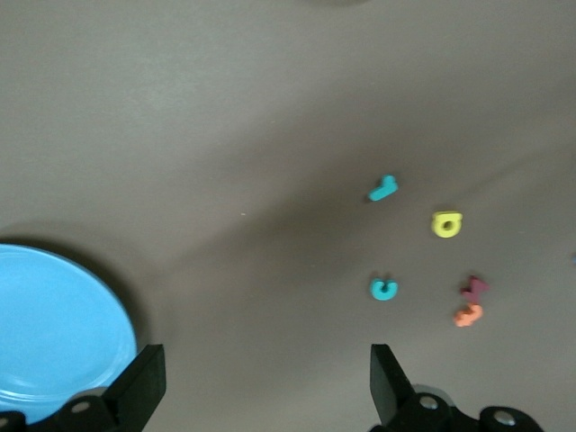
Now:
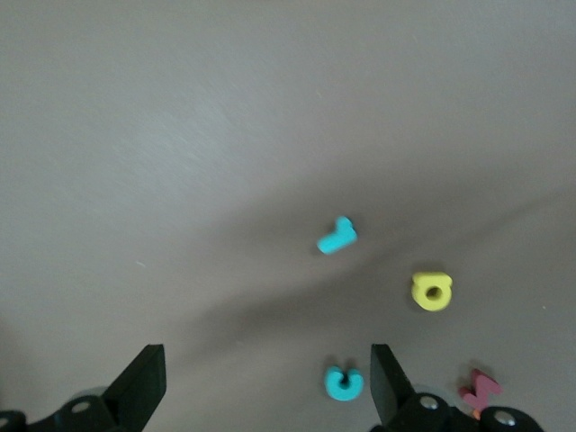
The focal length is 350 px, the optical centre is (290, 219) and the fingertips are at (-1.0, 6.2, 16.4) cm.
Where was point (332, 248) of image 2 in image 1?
[379, 197]
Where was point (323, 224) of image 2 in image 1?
[373, 180]
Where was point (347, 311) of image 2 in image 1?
[387, 240]
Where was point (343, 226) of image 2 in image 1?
[388, 181]
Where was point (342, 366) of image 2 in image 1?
[382, 277]
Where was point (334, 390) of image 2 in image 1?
[377, 293]
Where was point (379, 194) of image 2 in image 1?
[413, 157]
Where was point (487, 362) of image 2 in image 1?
[481, 271]
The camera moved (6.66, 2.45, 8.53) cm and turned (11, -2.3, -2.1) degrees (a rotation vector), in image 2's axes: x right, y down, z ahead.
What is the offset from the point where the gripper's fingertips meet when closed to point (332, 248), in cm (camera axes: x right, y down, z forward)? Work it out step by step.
In image 1: (379, 197)
Lens distortion: small
With the camera's turn undone = (379, 197) rotated by (-11, 2.3, 2.1) degrees = (394, 268)
Shift in x = 394 − 332 = 62 px
Pixels from centre = 394 − 290 = 104 px
Depth = (focal length × move right − pixels from centre × move ahead) / shift = (350 × 6.66 − 104 × 8.53) / 62 = (2331 − 887.12) / 62 = 1443.88 / 62 = 23.3 cm
Right of the camera = (x − centre x) × depth / focal length = (332 − 290) × 23.3 / 350 = 2.8 cm
Down from the camera = (y − centre y) × depth / focal length = (248 − 219) × 23.3 / 350 = 1.9 cm
From the fingertips = (right, down, depth) − fingertips = (2.8, 1.9, 23.3) − (-1.0, 6.2, 16.4) = (3.8, -4.3, 6.9) cm
Is that point where the fingertips would close? no
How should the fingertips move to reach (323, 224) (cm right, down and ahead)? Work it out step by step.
In image 1: (373, 180)
Lens distortion: small
With the camera's turn undone = (373, 180) rotated by (-11, 2.3, 2.1) degrees = (388, 251)
Shift in x = 388 − 323 = 65 px
Pixels from centre = 388 − 290 = 98 px
Depth = (focal length × move right − pixels from centre × move ahead) / shift = (350 × 6.66 − 98 × 8.53) / 65 = (2331 − 835.94) / 65 = 1495.06 / 65 = 23.0 cm
Right of the camera = (x − centre x) × depth / focal length = (323 − 290) × 23.0 / 350 = 2.2 cm
Down from the camera = (y − centre y) × depth / focal length = (224 − 219) × 23.0 / 350 = 0.3 cm
From the fingertips = (right, down, depth) − fingertips = (2.2, 0.3, 23.0) − (-1.0, 6.2, 16.4) = (3.2, -5.9, 6.6) cm
Is that point where the fingertips would close? no
